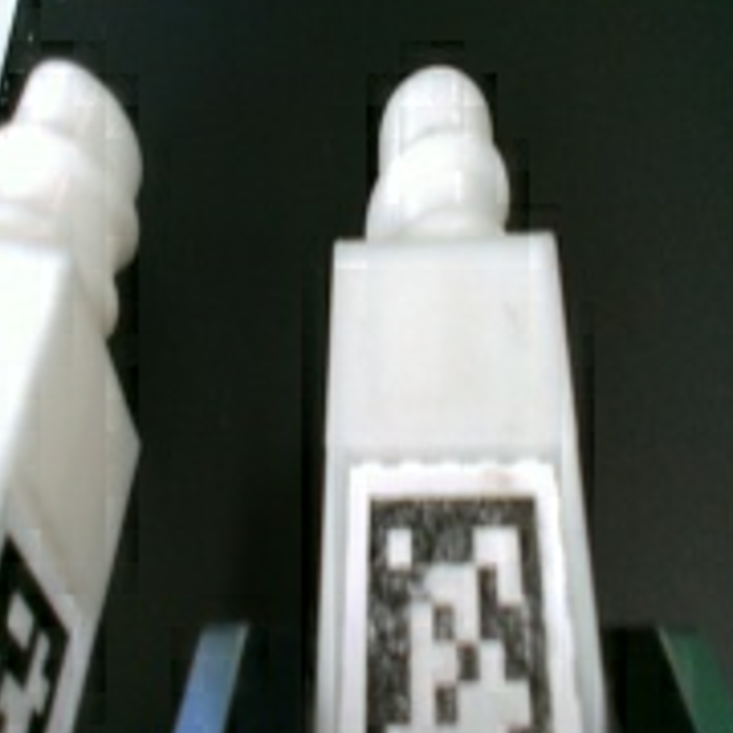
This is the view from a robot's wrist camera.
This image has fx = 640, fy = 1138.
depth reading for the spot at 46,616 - 9.1 cm
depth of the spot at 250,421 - 11.5 cm
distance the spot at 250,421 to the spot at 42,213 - 3.7 cm
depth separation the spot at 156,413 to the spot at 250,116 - 2.4 cm
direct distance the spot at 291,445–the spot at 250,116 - 4.8 cm
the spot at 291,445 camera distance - 11.4 cm
